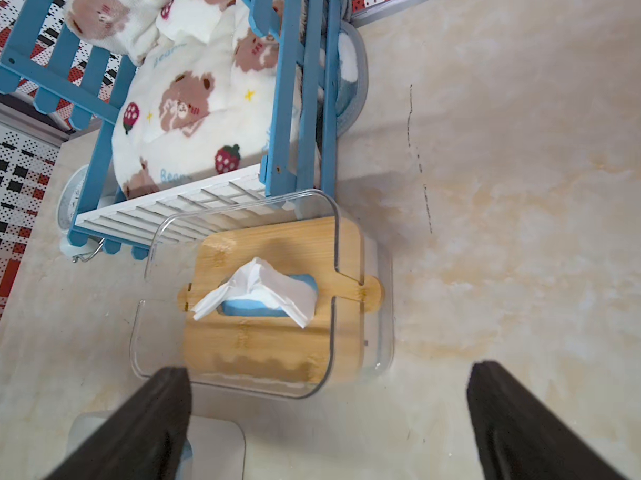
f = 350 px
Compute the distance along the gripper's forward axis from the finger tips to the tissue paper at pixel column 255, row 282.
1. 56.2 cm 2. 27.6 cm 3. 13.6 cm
3.
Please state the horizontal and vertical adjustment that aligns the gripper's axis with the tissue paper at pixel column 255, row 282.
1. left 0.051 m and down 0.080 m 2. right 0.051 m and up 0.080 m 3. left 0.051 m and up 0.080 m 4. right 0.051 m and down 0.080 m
1.
